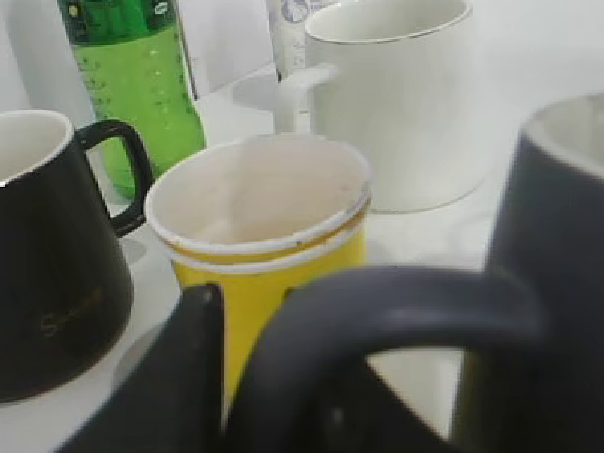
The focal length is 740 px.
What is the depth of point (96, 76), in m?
0.394
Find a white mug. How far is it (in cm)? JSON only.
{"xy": [391, 82], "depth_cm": 33.7}
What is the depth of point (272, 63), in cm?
60.4
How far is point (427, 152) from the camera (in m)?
0.350
